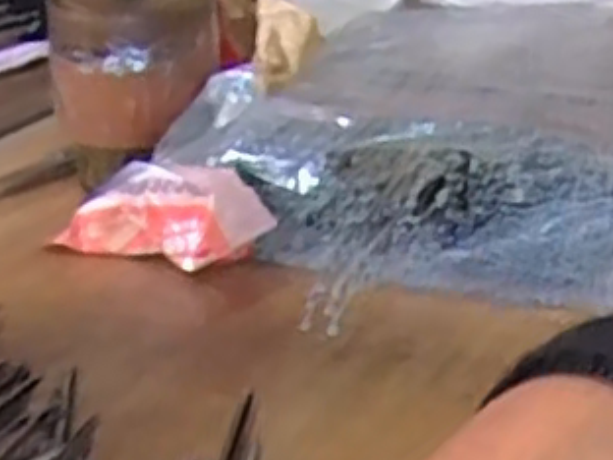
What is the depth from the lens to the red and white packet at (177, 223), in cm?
53.1
